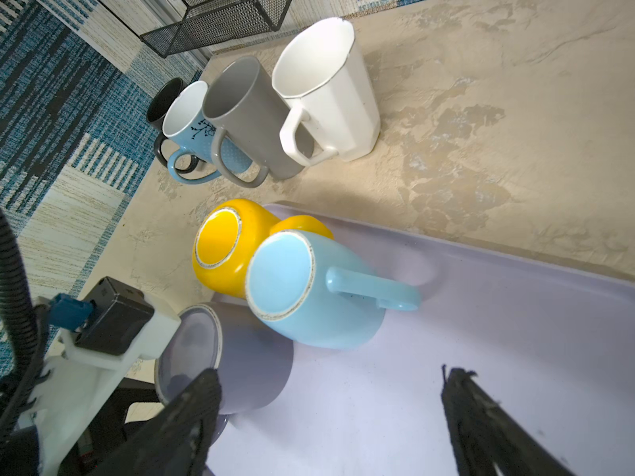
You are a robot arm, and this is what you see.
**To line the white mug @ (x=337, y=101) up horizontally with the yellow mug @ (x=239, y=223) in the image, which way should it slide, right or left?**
Left

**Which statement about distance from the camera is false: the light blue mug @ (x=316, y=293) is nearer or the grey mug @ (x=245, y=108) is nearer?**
The grey mug is nearer

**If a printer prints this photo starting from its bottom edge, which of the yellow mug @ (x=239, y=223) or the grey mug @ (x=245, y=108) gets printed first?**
The yellow mug

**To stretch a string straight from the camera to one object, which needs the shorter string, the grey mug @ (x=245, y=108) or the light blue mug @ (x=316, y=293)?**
The light blue mug

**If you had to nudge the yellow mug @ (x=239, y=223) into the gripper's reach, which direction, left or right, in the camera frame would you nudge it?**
Right

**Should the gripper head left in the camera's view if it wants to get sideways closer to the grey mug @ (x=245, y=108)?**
Yes

